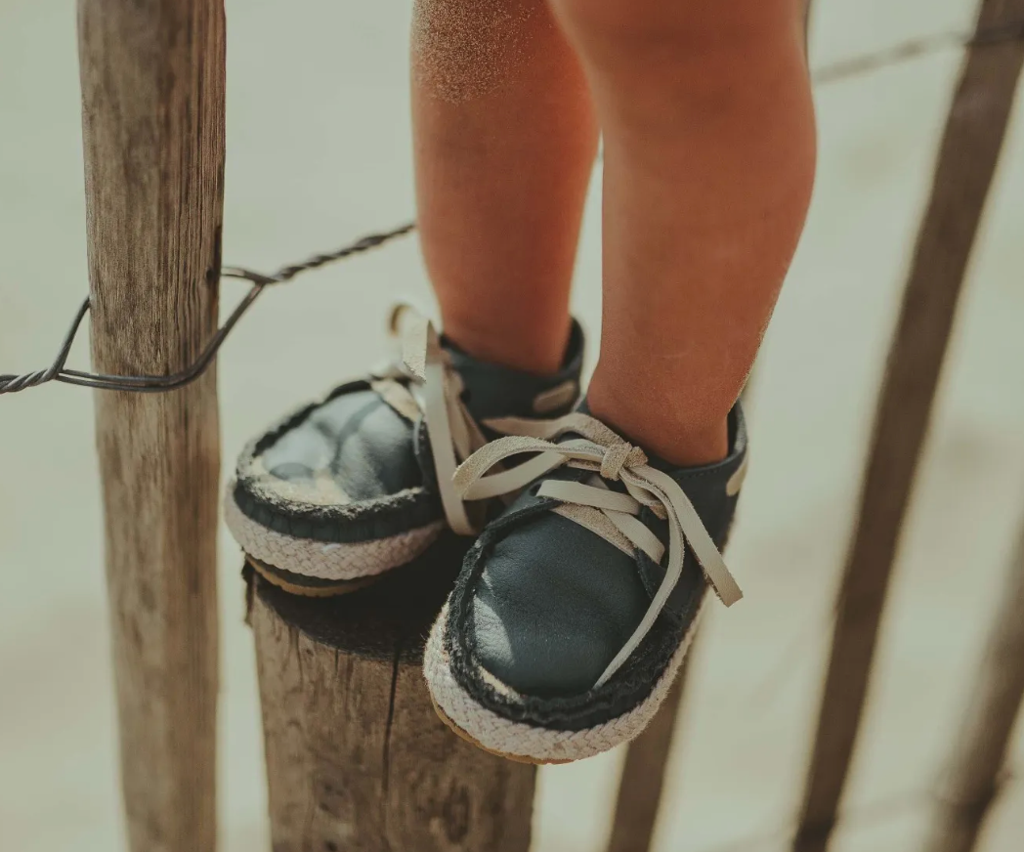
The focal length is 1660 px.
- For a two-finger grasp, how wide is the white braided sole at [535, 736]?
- 0.061 meters
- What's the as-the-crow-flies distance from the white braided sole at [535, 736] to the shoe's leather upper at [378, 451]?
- 0.112 meters
